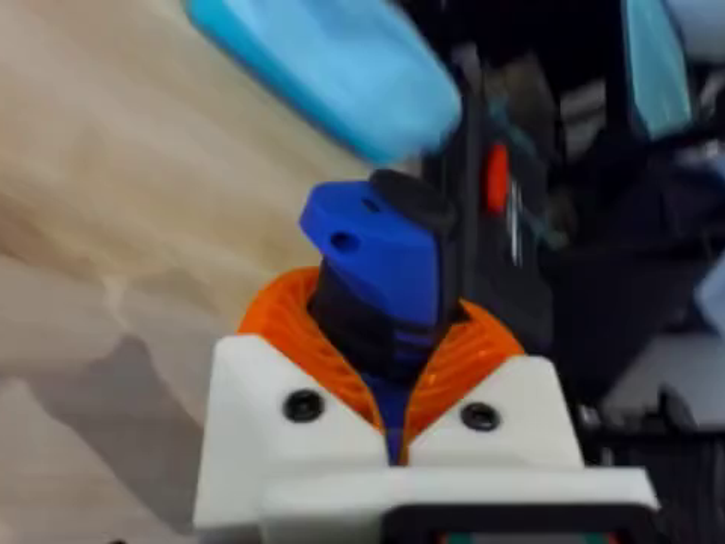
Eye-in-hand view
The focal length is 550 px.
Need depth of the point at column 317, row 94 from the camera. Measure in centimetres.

40.7 cm

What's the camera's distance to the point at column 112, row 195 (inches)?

11.9 in

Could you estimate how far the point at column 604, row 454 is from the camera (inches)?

52.9 in

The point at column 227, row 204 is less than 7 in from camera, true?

Nope

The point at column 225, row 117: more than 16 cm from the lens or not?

Yep

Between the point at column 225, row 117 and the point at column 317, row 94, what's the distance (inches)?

2.8 in

